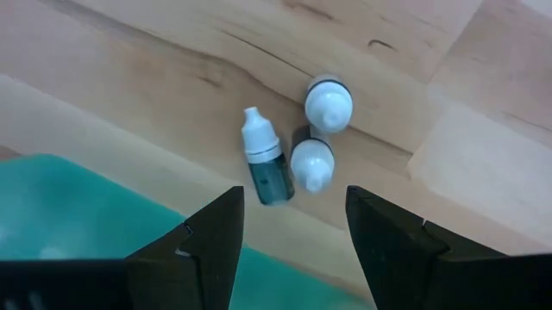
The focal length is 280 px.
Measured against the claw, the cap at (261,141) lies left.
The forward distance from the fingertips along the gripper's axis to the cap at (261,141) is 1.1 in.
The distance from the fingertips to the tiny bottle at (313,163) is 0.6 in.
